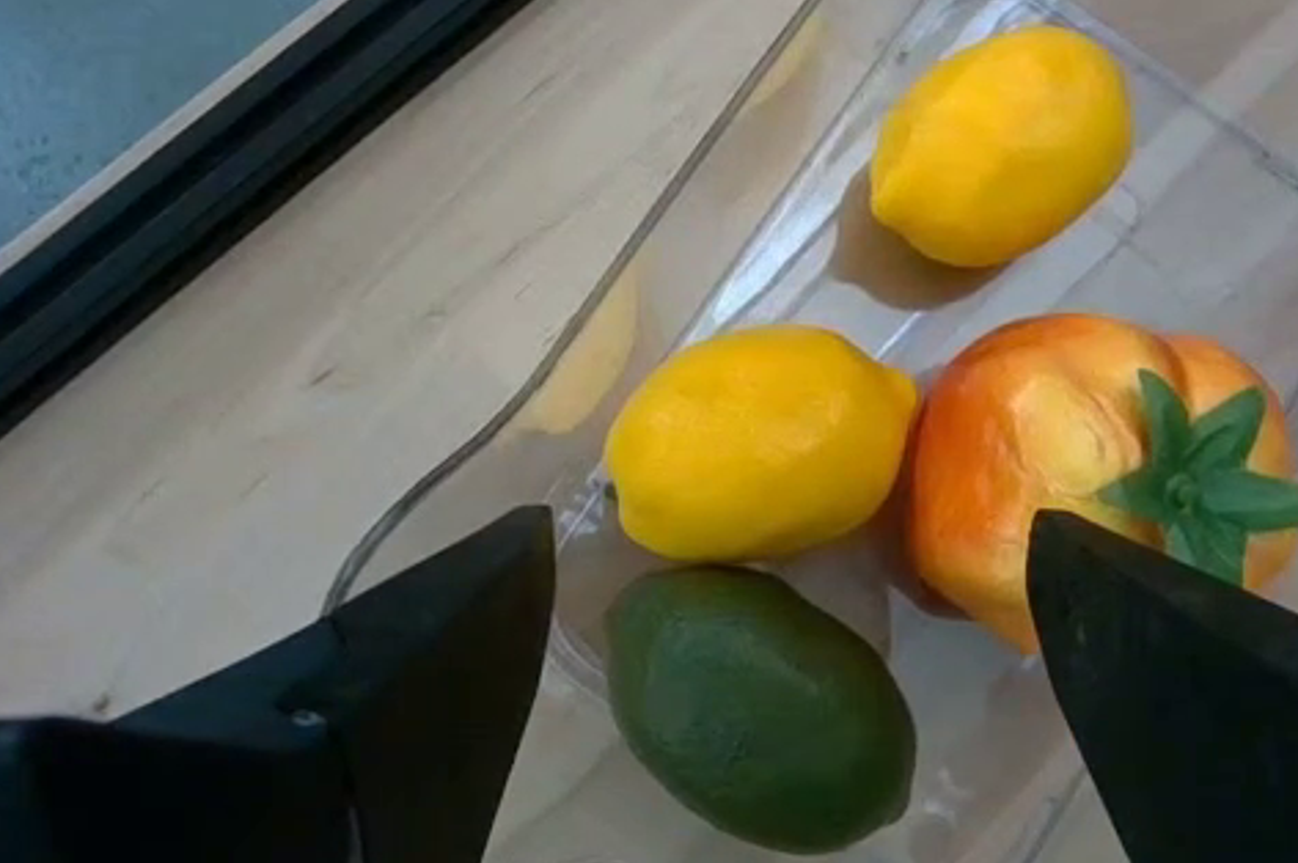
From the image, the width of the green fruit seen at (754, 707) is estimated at 5.2 cm.
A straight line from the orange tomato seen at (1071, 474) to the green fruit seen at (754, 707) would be 8.2 cm long.
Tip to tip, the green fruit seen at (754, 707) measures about 8.0 cm.
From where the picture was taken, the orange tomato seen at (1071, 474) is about 17.0 cm away.
